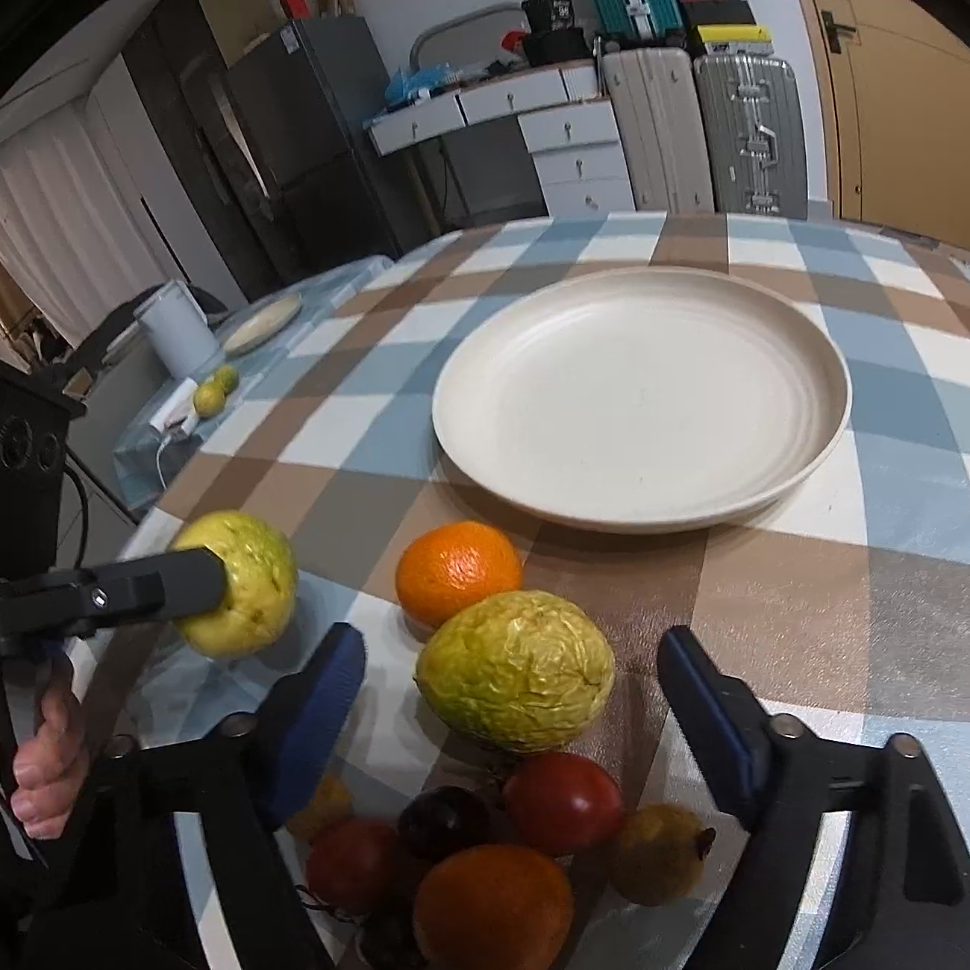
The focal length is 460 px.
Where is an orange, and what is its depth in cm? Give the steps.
Position in the image: (459, 571)
Opposite edges: (396, 598), (511, 542)
Size in the image = sqrt((511 - 396)^2 + (598 - 542)^2) = 128 px
True size: about 4.1 cm
Distance = focal length * true size / size in the image = 460 * 4.1 / 128 = 14.7 cm
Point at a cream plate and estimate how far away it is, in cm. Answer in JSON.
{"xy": [645, 396], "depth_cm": 19.6}
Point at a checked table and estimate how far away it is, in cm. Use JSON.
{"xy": [899, 598], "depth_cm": 11.0}
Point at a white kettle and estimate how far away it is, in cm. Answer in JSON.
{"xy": [175, 329], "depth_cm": 74.5}
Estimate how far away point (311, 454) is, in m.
0.253
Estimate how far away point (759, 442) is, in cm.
16.4
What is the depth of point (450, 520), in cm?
18.8
